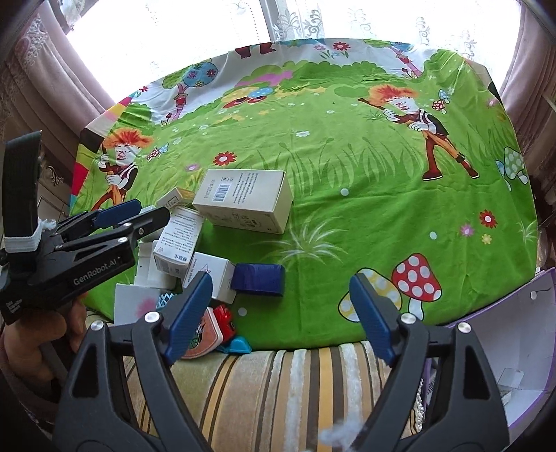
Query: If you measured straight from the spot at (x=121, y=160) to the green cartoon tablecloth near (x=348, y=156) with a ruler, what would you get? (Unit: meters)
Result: 0.457 meters
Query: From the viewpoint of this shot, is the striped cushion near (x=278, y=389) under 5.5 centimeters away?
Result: no
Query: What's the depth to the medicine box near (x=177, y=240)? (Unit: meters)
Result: 0.201 meters
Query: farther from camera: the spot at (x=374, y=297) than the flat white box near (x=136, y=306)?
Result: no
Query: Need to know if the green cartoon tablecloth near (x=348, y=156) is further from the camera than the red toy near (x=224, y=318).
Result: yes
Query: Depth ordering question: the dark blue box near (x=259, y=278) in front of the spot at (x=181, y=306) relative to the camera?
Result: no
